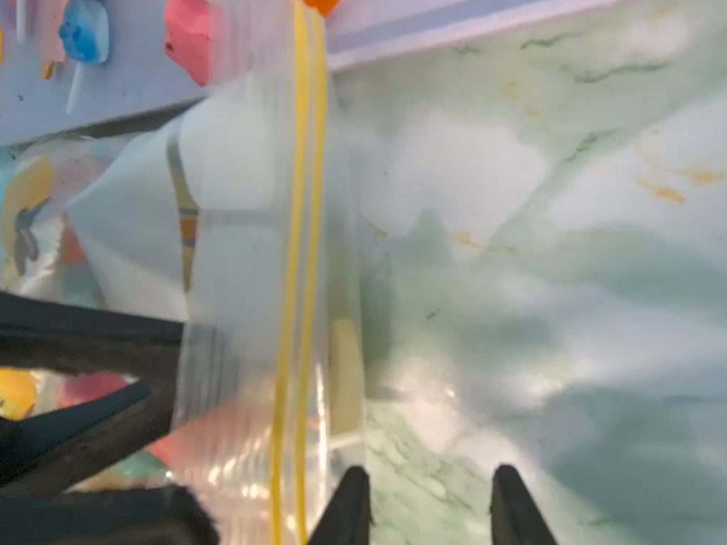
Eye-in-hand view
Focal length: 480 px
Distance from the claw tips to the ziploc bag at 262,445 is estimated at 3.2 cm.
